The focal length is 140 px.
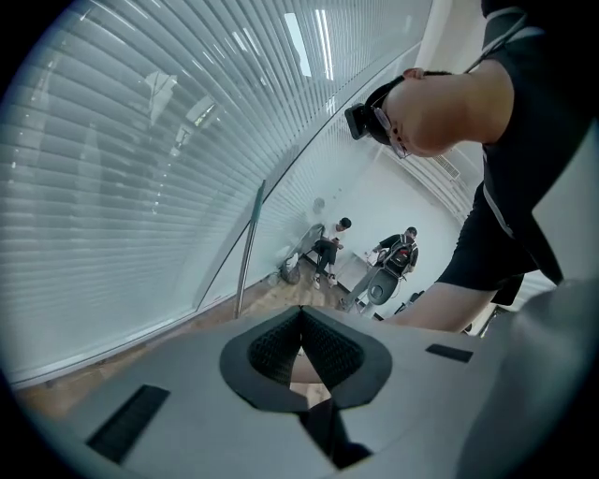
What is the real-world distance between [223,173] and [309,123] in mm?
315

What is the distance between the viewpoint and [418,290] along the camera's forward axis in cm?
211.0

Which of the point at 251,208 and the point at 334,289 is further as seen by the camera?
the point at 334,289

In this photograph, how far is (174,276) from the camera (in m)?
0.340

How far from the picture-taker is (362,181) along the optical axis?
213.0 cm

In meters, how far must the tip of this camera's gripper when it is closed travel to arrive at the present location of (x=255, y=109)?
0.361

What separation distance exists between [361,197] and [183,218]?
2360 millimetres

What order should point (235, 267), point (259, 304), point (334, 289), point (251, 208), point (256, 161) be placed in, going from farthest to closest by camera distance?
point (334, 289), point (259, 304), point (235, 267), point (251, 208), point (256, 161)

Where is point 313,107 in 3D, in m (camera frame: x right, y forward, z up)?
(0.041, 0.335, 0.396)

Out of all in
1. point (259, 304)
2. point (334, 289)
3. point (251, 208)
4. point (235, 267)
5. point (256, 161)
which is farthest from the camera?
point (334, 289)

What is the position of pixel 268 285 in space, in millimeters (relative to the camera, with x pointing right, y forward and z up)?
(-248, 1080, -373)

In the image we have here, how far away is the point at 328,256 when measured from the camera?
70.13 inches

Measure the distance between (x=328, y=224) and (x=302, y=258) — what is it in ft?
2.157

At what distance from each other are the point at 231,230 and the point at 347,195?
6.900ft

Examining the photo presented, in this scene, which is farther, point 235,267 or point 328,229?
point 328,229

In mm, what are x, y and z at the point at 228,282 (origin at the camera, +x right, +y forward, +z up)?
(-372, 688, -229)

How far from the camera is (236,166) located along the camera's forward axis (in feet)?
1.001

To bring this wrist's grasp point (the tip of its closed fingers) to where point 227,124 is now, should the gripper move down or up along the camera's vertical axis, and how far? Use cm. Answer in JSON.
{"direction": "up", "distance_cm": 27.4}

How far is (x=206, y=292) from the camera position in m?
0.558

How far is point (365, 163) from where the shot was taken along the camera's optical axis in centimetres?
157.9

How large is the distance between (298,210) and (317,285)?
1.114 m

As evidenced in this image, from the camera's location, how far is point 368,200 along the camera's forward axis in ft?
7.048

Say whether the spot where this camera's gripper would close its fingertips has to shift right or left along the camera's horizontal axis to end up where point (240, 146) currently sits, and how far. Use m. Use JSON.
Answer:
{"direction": "left", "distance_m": 0.141}

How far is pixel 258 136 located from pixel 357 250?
2243 mm

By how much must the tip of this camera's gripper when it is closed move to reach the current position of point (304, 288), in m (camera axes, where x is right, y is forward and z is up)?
(0.046, 1.313, -0.464)

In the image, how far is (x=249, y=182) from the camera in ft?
1.248
